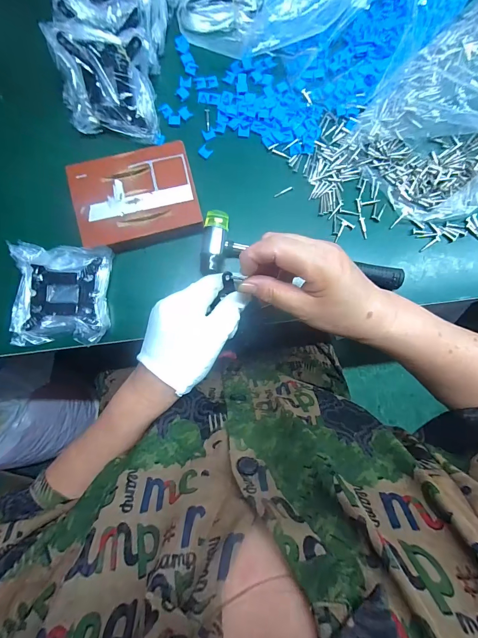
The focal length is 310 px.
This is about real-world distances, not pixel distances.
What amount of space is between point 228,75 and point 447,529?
50.6 cm

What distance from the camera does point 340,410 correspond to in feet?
0.962

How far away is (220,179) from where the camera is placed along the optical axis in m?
0.390

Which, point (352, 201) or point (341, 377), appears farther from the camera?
point (341, 377)

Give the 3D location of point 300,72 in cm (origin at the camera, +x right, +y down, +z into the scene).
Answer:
(8.0, -31.7, 39.8)

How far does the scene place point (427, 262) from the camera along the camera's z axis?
15.30 inches

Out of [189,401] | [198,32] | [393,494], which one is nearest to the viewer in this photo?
[393,494]

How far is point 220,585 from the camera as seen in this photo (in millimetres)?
165

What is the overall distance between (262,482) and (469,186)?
426mm

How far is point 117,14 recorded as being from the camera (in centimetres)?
33.6

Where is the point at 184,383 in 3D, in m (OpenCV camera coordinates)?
(-0.050, 0.060, 0.285)

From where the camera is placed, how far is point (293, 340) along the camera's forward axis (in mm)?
551

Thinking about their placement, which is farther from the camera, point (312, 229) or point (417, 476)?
point (312, 229)

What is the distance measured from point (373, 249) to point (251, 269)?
0.213 meters

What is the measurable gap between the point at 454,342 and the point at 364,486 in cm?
15.5

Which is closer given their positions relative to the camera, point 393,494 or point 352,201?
point 393,494

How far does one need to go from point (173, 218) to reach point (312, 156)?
195 mm

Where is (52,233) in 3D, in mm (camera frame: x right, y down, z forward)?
(-310, -142, 515)

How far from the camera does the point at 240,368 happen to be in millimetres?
433

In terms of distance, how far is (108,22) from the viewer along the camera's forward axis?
0.338 meters

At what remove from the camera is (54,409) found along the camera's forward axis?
2.942 feet

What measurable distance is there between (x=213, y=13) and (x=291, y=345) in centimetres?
47.8

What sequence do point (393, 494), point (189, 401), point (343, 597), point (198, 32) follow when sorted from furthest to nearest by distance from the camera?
1. point (198, 32)
2. point (189, 401)
3. point (393, 494)
4. point (343, 597)
